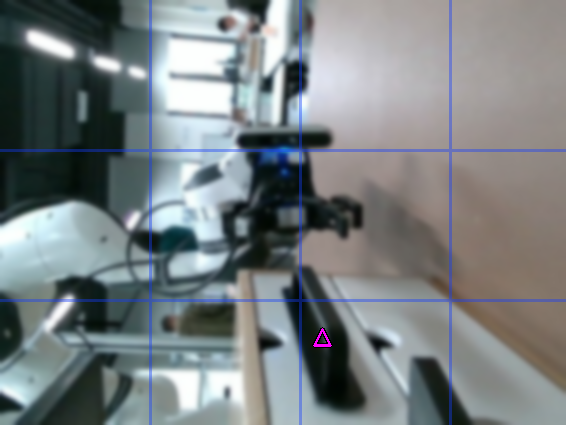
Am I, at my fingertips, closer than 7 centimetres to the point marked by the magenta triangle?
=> No
